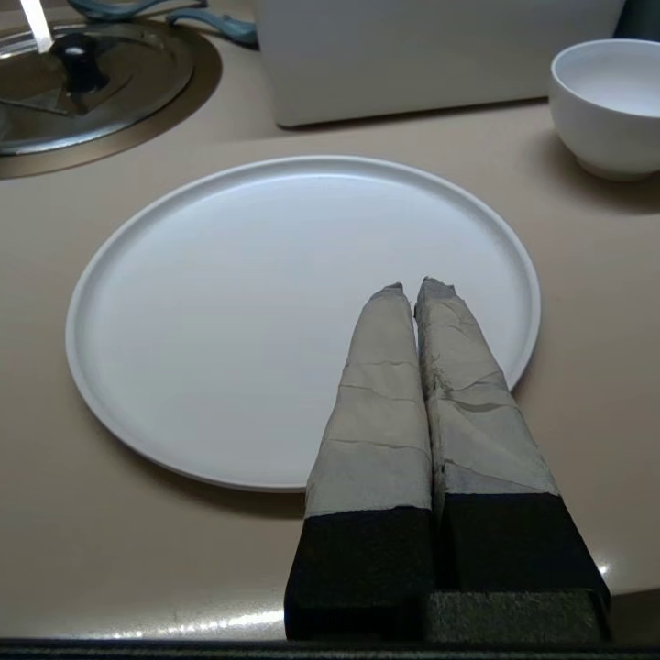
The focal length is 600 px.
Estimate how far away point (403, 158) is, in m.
0.433
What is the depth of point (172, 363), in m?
0.297
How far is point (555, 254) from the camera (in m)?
0.357
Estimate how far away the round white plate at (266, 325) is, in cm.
32.7
